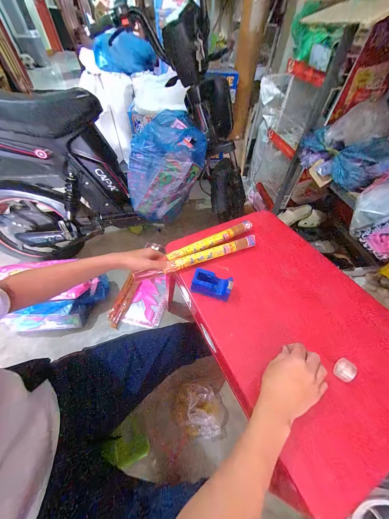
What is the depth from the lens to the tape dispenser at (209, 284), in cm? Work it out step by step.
Edges: (192, 279), (231, 290)
Actual span across the view ≈ 10.7 cm
Span in pixels = √((231 − 192)² + (290 − 279)²) = 41 px
Focal length ≈ 190 px
Depth = focal length × actual span ÷ span in pixels = 190 × 10.7 ÷ 41 = 49.6 cm
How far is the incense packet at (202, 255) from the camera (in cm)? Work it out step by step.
Edges: (135, 279), (255, 239)
Actual span across the view ≈ 37.2 cm
Span in pixels = √((255 − 135)² + (279 − 239)²) = 126 px
Depth = focal length × actual span ÷ span in pixels = 190 × 37.2 ÷ 126 = 56.1 cm
